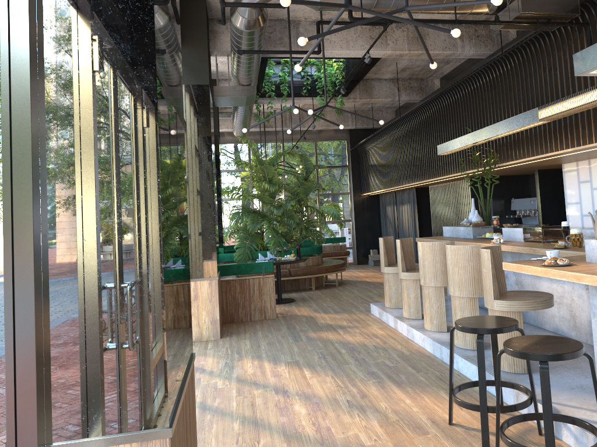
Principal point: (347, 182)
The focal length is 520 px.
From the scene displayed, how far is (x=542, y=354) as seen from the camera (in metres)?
2.62

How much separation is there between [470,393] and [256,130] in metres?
11.3

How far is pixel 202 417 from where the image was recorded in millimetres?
3925

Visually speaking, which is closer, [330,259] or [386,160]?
[330,259]

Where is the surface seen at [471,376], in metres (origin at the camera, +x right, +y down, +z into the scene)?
(1.05, 1.65, 4.39)

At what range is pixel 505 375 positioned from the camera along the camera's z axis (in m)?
4.02

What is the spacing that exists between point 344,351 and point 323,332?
39.5 inches

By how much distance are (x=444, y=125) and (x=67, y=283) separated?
8059 millimetres

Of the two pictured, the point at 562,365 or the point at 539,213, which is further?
the point at 539,213

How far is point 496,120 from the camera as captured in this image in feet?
24.3

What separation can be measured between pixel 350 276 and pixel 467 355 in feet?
25.7

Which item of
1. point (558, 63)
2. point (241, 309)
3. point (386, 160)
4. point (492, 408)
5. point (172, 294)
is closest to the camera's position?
point (172, 294)

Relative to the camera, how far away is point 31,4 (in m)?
1.72

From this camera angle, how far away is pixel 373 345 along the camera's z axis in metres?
5.76

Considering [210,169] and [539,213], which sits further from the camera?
[539,213]

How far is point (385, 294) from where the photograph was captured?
7.27m

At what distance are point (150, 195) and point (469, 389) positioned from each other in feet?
10.9

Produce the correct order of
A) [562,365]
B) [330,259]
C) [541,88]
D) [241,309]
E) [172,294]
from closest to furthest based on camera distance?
[172,294] → [562,365] → [541,88] → [241,309] → [330,259]

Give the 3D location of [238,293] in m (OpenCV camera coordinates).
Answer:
(-1.60, 1.64, 7.60)

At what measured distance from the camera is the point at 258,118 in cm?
1032

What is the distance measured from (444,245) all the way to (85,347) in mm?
4307

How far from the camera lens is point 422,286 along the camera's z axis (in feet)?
19.0

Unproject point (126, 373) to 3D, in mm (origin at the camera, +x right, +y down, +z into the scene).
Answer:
(-741, 642, 1736)
